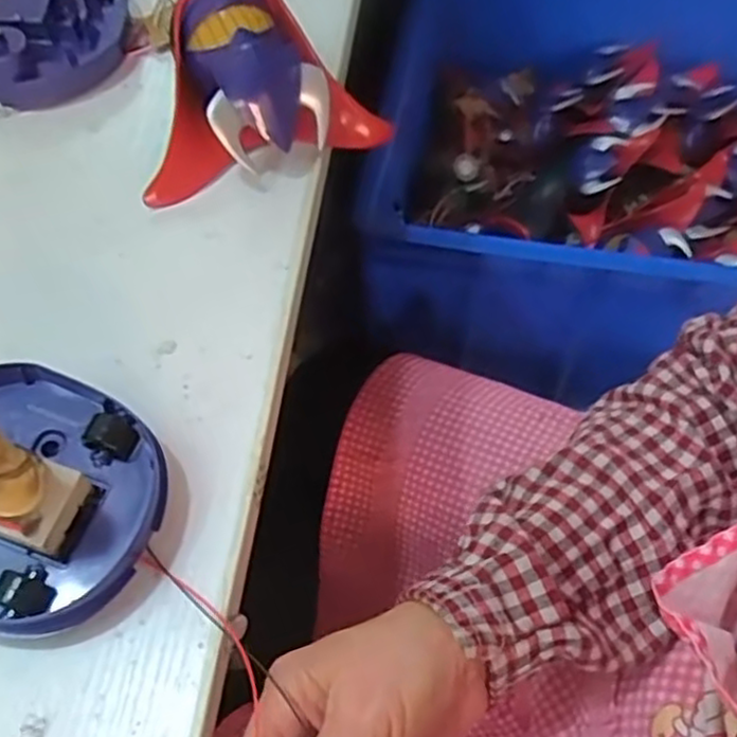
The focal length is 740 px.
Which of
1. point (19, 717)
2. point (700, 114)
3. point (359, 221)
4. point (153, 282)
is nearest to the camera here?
point (19, 717)

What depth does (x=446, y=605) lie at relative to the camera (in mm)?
275

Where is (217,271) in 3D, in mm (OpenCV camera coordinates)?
(-73, -44, 378)

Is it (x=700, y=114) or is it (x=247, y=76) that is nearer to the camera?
(x=247, y=76)

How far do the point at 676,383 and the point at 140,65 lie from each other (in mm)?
344

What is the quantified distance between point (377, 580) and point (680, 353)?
0.280m

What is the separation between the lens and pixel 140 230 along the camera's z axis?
1.286 feet

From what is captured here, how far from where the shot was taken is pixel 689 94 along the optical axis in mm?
820

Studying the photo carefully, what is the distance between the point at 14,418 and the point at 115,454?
0.048 m

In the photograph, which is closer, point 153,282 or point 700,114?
point 153,282

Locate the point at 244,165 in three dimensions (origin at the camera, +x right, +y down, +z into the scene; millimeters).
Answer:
(-63, -99, 407)

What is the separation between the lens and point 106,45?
447 millimetres

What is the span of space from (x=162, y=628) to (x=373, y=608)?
0.917ft

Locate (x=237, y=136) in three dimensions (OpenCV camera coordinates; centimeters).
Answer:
(-6.5, -11.1, 40.0)

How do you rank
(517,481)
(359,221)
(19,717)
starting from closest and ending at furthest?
1. (19,717)
2. (517,481)
3. (359,221)

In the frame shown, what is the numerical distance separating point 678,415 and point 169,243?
256mm

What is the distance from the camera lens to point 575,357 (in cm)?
68.3

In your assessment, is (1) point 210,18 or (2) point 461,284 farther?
(2) point 461,284

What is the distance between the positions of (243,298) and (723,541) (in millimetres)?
239

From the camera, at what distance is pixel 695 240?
27.80 inches

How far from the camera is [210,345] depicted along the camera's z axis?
357 millimetres

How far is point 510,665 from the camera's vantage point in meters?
0.279

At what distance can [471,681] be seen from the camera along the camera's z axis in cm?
27.2
